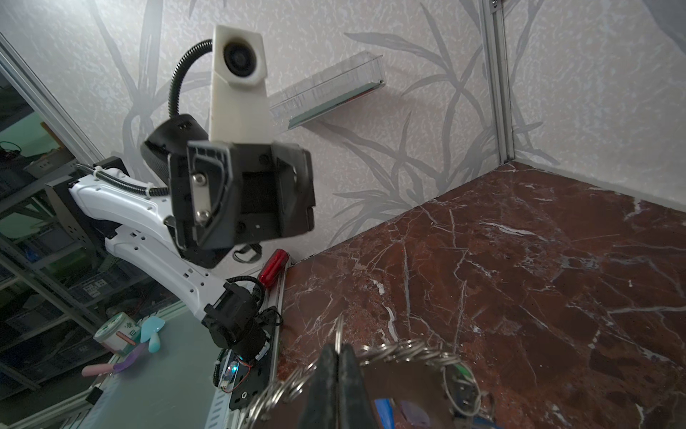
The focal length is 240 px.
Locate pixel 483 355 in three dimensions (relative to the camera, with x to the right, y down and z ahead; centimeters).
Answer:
(20.6, 17.9, 33.1)

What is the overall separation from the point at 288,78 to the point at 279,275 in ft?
1.63

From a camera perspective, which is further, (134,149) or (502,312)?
(134,149)

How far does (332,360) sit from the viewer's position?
0.08 m

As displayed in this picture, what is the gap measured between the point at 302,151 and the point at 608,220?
1.855 feet

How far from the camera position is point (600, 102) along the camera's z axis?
1.493 feet

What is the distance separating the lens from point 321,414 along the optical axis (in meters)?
0.06

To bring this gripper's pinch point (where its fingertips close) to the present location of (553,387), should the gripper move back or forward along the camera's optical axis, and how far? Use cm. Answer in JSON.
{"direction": "forward", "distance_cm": 18.2}

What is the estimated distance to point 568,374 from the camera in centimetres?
27.9

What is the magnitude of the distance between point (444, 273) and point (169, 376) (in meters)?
0.65

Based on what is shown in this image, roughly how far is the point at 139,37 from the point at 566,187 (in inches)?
38.58

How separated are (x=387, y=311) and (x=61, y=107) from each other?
0.86 meters

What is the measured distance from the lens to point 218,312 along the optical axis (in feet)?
1.38

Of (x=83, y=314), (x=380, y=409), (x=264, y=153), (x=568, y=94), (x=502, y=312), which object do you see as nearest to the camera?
(x=380, y=409)

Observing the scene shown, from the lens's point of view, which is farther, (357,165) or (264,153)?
(357,165)

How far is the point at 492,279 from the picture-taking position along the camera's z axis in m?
0.41

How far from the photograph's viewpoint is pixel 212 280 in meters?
0.44

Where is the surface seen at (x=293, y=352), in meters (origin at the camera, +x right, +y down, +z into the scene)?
(-0.079, 0.247, 0.469)

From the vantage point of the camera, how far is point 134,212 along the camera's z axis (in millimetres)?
313

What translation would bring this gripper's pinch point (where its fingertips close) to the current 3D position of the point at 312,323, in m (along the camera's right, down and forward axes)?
(-0.043, 0.160, 0.412)

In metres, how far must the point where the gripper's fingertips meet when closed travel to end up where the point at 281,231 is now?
0.10

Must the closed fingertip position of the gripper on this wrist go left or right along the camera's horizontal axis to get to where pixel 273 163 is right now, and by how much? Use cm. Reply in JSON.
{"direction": "left", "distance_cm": 4.4}

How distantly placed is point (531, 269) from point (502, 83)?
48.3 centimetres

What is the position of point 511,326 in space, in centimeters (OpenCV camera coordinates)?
(25.3, 14.8, 34.4)

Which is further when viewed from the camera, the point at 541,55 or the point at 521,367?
the point at 541,55

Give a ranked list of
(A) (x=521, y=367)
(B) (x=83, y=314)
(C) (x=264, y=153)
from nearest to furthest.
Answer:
(C) (x=264, y=153) → (A) (x=521, y=367) → (B) (x=83, y=314)

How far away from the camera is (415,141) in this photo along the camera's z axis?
27.52 inches
